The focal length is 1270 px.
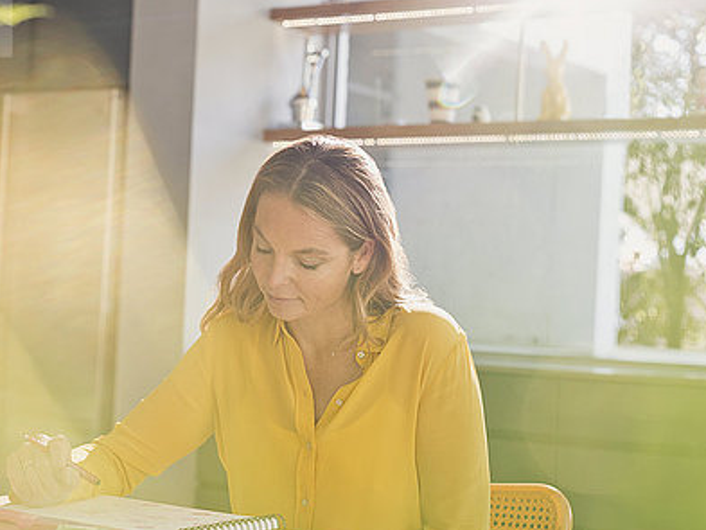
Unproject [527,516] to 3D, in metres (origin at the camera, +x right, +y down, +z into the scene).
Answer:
(0.28, 0.40, 2.04)

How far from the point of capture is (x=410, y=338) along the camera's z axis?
2044 millimetres

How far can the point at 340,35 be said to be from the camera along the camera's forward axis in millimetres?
4612

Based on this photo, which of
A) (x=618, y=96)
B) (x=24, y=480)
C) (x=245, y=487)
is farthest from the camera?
(x=618, y=96)

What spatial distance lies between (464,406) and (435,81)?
249 centimetres

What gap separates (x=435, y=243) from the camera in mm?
4388

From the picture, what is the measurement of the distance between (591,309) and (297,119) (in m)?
1.24

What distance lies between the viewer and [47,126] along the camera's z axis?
177 inches

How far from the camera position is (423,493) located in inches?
77.3

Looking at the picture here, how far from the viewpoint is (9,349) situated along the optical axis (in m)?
4.50

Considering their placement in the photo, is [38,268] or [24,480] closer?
[24,480]

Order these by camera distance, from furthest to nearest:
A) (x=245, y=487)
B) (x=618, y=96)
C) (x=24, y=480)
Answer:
(x=618, y=96)
(x=245, y=487)
(x=24, y=480)

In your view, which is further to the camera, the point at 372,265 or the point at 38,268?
the point at 38,268

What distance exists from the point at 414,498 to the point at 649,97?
2366 mm

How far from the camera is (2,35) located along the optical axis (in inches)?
179

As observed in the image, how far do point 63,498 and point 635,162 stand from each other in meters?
2.78

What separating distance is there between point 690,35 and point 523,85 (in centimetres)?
54

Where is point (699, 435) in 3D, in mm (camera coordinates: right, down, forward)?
(965, 476, 3586)

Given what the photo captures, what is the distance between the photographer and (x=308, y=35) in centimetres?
464

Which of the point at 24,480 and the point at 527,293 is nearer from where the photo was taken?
the point at 24,480

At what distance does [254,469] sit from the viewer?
2060mm

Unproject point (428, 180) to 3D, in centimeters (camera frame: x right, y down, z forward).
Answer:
(26, -29, 442)

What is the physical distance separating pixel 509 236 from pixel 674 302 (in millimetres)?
589
